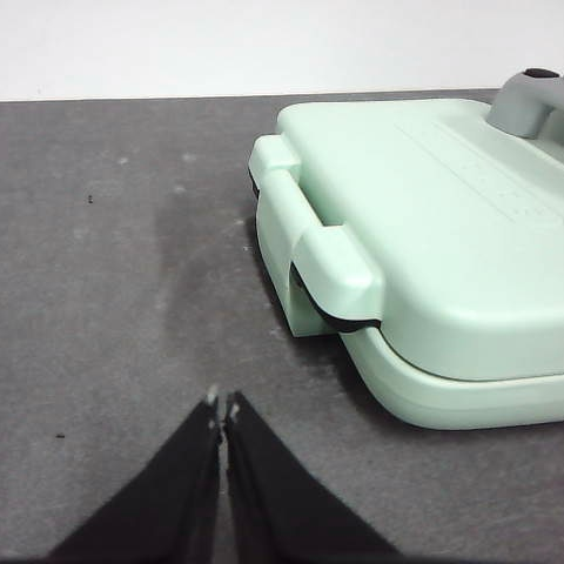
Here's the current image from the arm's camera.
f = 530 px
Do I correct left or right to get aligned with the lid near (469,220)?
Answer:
Hmm, right.
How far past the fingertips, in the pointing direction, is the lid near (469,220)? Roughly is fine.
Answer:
About 14 cm.
